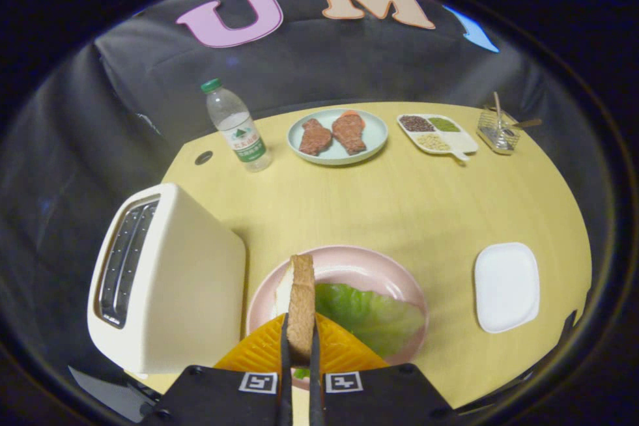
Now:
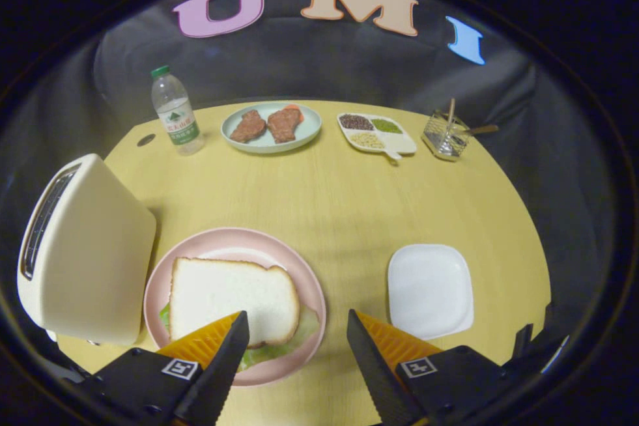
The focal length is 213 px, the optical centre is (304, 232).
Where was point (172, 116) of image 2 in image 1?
[238, 133]
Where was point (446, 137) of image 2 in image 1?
[500, 132]
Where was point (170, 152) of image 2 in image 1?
[237, 169]
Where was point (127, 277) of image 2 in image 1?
[225, 302]
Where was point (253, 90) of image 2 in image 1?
[297, 97]
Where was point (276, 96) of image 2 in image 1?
[322, 100]
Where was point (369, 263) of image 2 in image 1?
[457, 266]
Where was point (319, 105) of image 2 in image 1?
[374, 108]
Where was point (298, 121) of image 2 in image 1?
[361, 127]
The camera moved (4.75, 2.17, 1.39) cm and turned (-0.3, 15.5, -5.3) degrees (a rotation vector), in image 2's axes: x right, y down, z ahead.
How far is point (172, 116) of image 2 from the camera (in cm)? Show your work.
In image 1: (238, 133)
Lens distortion: too large to triangulate
Depth ≈ 26.4 cm
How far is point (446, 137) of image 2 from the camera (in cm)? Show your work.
In image 1: (500, 132)
Lens distortion: too large to triangulate
Depth ≈ 35.4 cm
